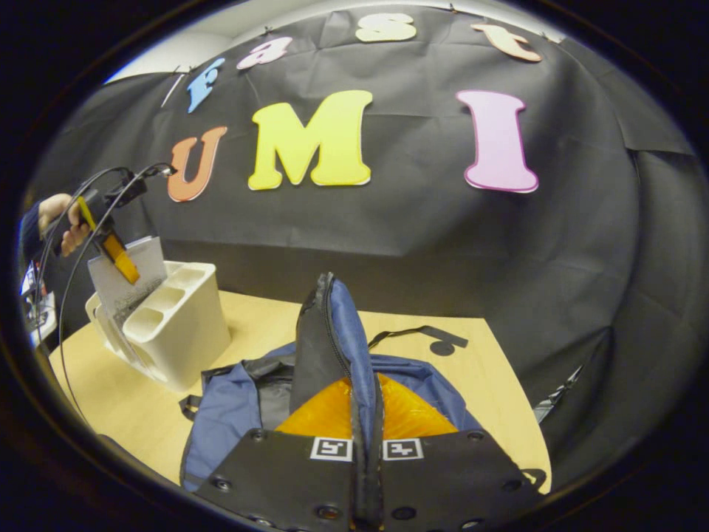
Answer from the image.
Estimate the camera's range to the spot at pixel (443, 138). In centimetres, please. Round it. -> 43 centimetres
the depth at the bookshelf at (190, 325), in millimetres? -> 323 millimetres
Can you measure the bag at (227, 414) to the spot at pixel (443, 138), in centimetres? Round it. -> 68 centimetres
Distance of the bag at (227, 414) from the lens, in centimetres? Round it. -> 24 centimetres
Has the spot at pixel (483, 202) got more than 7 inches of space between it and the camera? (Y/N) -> Y
